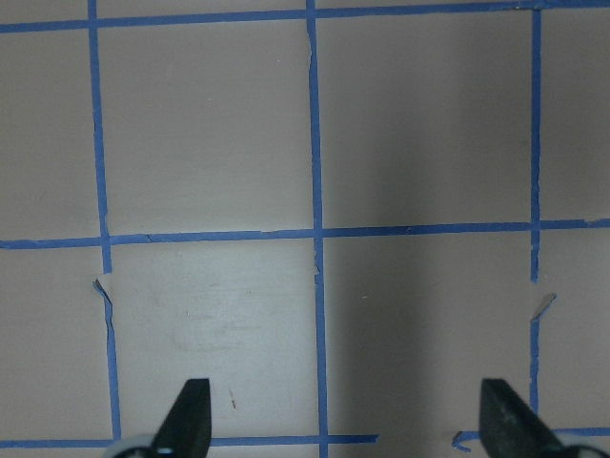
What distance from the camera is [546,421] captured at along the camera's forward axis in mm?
505

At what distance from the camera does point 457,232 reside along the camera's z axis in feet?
1.615

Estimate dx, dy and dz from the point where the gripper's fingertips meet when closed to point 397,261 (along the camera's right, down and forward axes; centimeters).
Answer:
(8.8, -2.1, 33.6)

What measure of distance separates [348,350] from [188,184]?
26.1 cm

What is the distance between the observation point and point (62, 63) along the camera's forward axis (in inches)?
19.20

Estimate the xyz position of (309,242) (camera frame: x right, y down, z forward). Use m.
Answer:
(0.000, 0.016, 0.496)

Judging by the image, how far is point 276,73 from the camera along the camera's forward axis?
19.06 inches

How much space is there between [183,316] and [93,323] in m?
0.105

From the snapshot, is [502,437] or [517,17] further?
[517,17]

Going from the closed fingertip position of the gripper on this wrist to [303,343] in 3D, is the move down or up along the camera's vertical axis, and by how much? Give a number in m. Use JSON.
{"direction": "down", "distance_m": 0.074}

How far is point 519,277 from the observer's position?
0.494m

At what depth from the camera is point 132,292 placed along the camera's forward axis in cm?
50.4

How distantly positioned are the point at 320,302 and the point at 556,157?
306 millimetres

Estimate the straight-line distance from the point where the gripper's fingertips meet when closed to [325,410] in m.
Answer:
0.380

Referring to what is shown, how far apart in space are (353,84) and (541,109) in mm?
208

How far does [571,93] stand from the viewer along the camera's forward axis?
47.9 centimetres

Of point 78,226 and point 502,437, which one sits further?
point 78,226

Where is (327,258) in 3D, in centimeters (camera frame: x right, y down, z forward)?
(2.0, 3.4, 49.7)

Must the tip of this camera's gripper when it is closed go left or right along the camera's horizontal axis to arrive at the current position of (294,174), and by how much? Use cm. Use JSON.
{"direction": "left", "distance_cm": 2.9}

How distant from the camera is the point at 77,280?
19.86 inches

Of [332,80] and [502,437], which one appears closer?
[502,437]

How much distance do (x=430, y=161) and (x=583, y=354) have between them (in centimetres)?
28.1

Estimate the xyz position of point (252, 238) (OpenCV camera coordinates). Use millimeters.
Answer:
(-64, 11, 497)

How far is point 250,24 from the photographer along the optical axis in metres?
0.481

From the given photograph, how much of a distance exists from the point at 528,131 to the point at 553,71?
6.9 centimetres
